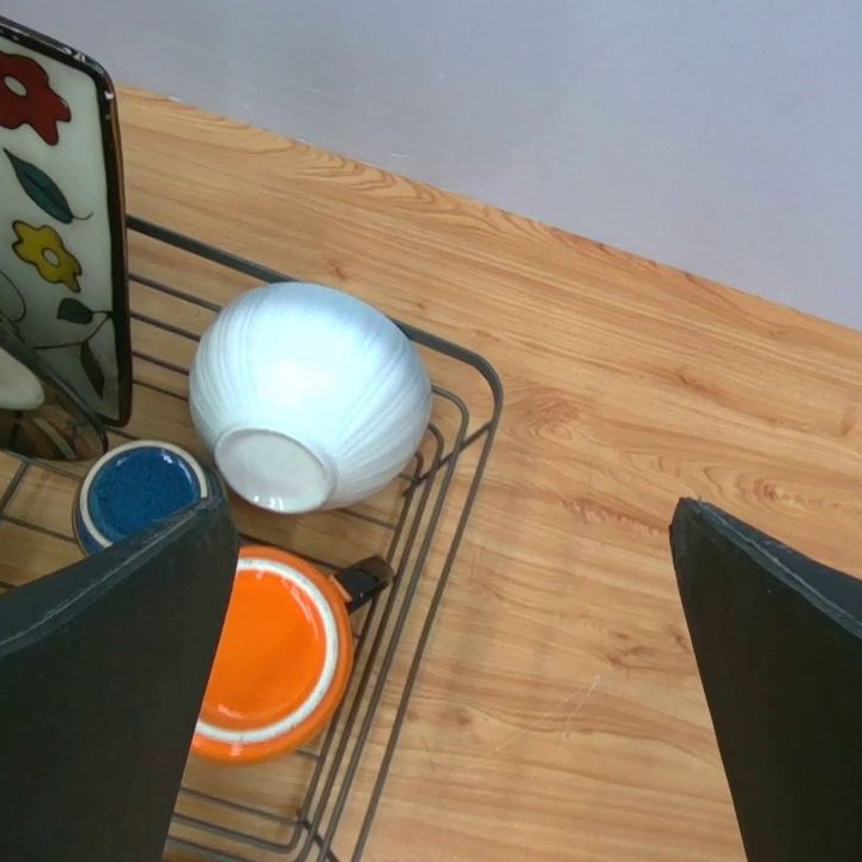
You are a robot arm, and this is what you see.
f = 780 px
Q: Tapping the dark blue mug on its left edge sends it which way, toward the centre or away from the centre of the image?
A: toward the centre
Q: Which side of the frame, right or left, holds the dark blue mug?
A: left
